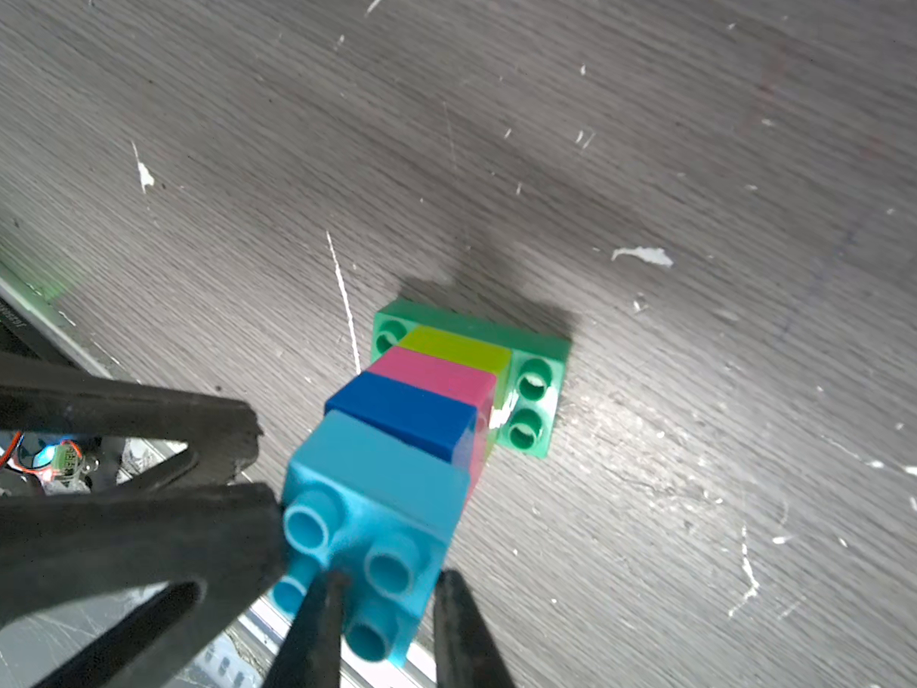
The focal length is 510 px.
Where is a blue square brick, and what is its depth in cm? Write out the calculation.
Position in the image: (432, 421)
Opposite edges: (344, 387), (473, 439)
Size in pixels = √((473 − 344)² + (439 − 387)²) = 139 px
True size ≈ 3.3 cm
Depth = focal length × true size ÷ size in pixels = 510 × 3.3 ÷ 139 = 12.1 cm
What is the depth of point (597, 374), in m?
0.164
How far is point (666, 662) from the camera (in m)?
0.179
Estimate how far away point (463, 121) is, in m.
0.162
